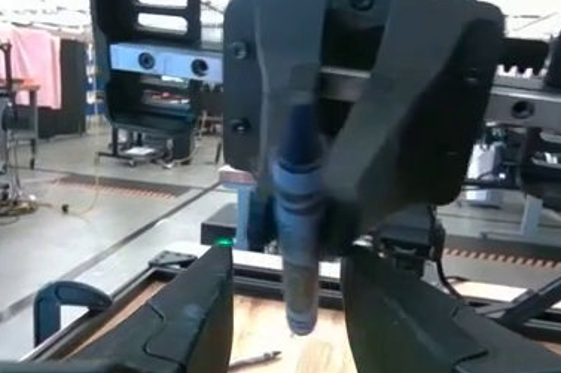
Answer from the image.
Distance of the blue-grey crayon located at (295, 232) from the gripper fingertips?
(A) 2.3 centimeters
(B) 5.0 centimeters

A

